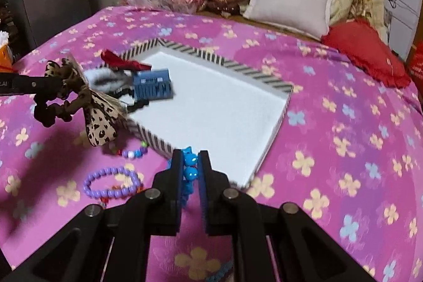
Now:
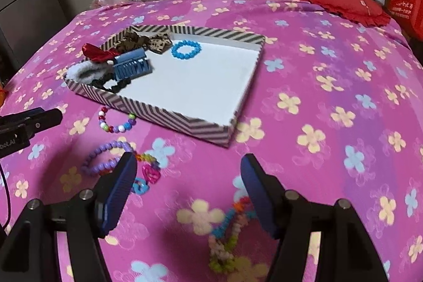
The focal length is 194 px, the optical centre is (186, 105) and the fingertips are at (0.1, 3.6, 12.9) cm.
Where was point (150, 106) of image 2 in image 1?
[163, 142]
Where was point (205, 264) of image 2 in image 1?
out of view
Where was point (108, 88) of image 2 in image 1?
[123, 105]
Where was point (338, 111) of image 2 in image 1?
[346, 178]
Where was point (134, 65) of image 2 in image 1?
[155, 86]
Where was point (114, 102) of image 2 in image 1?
[127, 122]
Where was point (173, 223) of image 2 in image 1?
[169, 264]
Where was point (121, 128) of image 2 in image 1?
[131, 154]
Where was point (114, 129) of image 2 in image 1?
[123, 152]
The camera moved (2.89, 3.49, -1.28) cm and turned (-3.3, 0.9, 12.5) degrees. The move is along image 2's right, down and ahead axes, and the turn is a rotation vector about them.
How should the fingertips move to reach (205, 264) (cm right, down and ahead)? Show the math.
In image 1: out of view, so can't triangulate
Depth by eye: about 13.6 cm
Right of the camera: about 1.8 cm
Down from the camera: about 14.8 cm
Offset = (right, down, depth) - fingertips = (1.8, 14.8, 13.6) - (0.1, 3.6, 12.9) = (1.7, 11.2, 0.7) cm
Between the fingers? no
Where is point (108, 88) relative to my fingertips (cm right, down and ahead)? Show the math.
In image 1: (123, 105)
Lens distortion: too large to triangulate
Depth by eye: about 33.0 cm
Right of the camera: about -14.3 cm
Down from the camera: about -3.2 cm
Offset = (right, down, depth) - fingertips = (-14.3, -3.2, 33.0) - (0.1, 3.6, 12.9) = (-14.4, -6.8, 20.1) cm
Between the fingers? no
